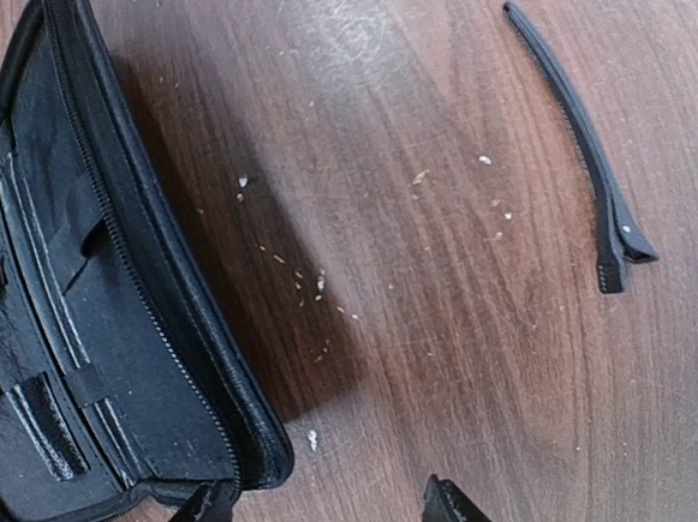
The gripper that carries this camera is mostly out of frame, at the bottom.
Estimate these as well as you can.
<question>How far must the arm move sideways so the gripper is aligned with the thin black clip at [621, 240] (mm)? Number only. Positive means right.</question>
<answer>102</answer>
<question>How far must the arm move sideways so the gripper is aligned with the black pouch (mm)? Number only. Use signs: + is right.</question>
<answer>-104</answer>
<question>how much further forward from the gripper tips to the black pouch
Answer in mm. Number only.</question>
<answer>66</answer>
